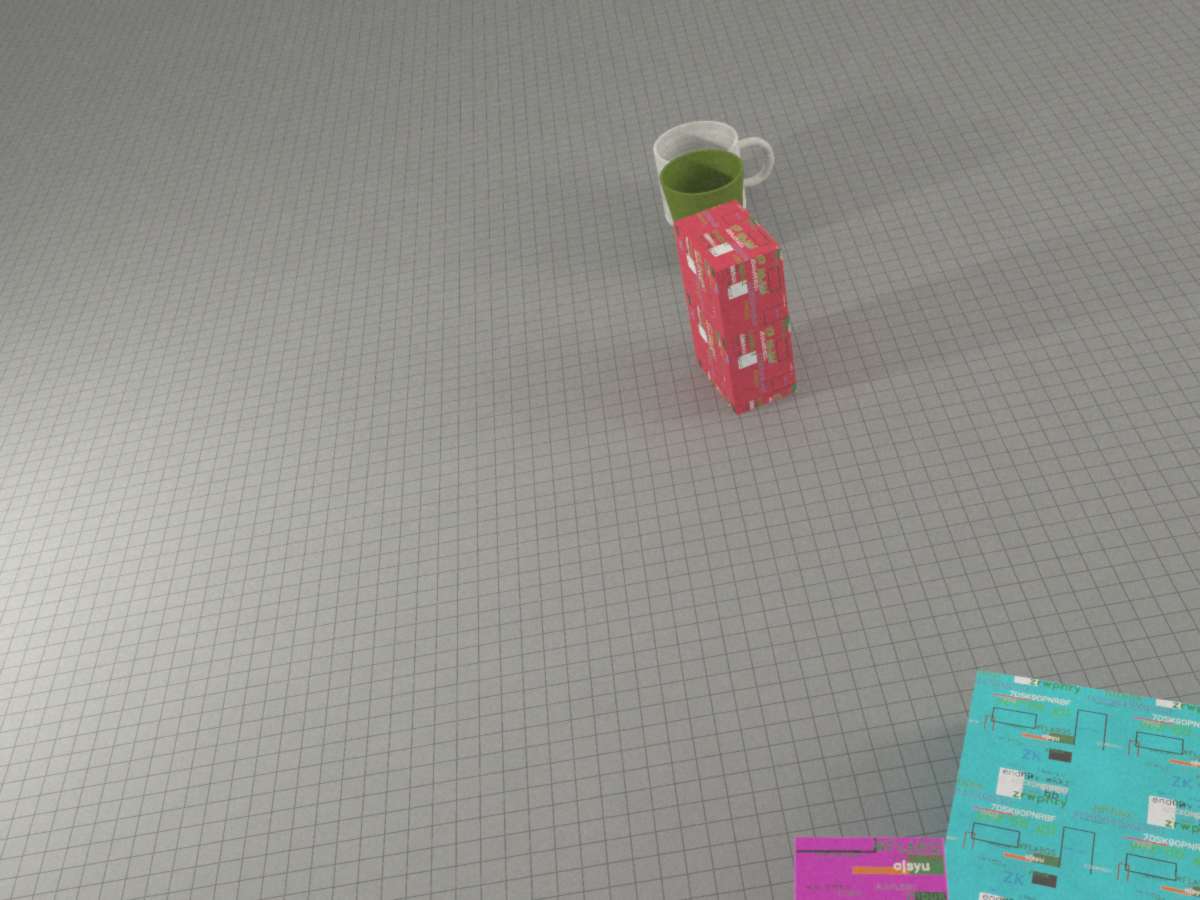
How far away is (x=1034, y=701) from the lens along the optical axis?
0.844 meters

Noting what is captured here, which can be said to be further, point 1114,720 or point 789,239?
point 789,239

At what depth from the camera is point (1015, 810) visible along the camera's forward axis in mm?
791

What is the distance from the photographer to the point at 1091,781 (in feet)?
2.611

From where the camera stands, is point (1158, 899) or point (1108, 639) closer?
point (1158, 899)

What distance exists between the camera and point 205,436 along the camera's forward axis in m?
1.312

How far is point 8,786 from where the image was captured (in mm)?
1026

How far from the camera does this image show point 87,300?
61.00 inches

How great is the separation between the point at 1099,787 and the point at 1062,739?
3.9 cm

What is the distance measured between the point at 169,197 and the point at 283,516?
69.2cm

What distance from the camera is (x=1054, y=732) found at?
825 mm

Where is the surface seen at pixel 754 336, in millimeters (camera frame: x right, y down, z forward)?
(135, -99, 1138)

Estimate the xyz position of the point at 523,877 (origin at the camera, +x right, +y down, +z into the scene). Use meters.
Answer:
(-0.052, 0.290, 0.885)

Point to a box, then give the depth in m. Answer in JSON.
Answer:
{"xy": [737, 305], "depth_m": 1.110}

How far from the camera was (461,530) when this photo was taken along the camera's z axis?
3.752 feet

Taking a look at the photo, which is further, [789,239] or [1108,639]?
[789,239]

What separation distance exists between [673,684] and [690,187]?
0.595m

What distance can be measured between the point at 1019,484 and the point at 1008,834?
0.361 metres
